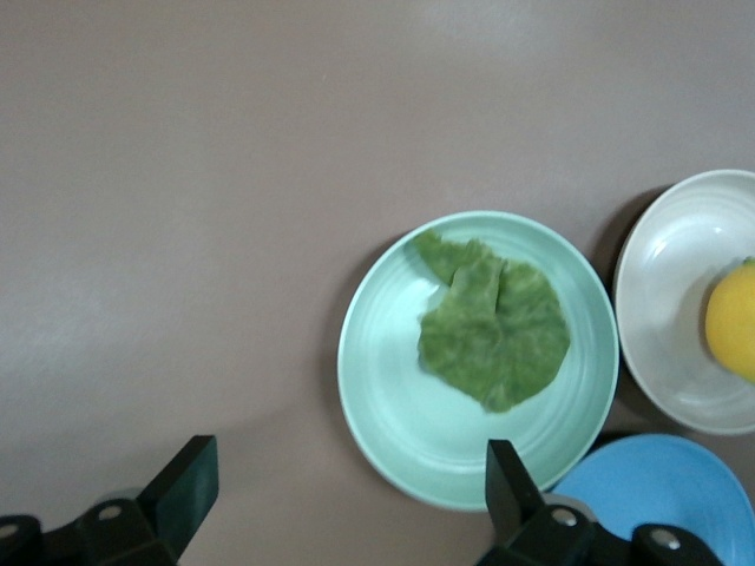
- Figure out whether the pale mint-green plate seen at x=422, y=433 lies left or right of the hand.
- Right.
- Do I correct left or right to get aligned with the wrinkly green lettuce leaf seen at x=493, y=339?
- Right.
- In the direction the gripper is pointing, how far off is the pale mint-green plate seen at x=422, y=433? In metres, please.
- Approx. 0.141 m.
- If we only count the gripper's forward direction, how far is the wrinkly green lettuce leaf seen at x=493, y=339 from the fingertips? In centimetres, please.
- Approx. 14.7 cm.
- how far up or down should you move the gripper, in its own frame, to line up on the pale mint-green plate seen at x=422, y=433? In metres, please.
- Down by 0.049 m.
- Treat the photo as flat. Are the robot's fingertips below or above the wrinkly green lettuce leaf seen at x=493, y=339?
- Below.
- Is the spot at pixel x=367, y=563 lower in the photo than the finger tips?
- Yes.
